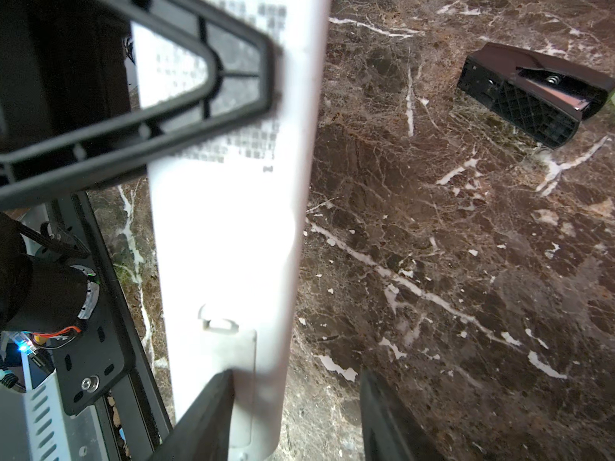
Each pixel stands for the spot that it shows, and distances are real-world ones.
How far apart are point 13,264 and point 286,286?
0.827 ft

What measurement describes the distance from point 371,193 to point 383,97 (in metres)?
0.111

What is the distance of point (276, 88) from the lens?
2.54 inches

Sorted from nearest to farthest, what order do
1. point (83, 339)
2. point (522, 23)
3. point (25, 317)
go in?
point (25, 317) < point (83, 339) < point (522, 23)

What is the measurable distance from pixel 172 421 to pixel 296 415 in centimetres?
10.9

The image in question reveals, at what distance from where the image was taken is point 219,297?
0.276ft

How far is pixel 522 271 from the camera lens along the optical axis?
0.198 meters

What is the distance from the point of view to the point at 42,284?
0.214 meters

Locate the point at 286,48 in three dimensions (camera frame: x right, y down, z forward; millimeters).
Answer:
(-5, -40, 62)

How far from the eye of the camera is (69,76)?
7.4 cm

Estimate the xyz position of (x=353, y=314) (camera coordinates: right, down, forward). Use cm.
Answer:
(3.6, 6.5, 21.0)

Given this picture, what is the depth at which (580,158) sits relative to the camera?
22.0 centimetres

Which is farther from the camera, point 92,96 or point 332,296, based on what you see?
point 332,296

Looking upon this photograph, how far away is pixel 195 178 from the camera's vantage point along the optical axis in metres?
0.072

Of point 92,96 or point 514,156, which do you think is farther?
point 514,156

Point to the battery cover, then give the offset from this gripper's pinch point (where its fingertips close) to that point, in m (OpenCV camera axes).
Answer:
(244, 359), offset (-0.017, -0.010, -0.002)

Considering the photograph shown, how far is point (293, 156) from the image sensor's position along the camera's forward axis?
0.071 metres

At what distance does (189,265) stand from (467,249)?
0.689 ft
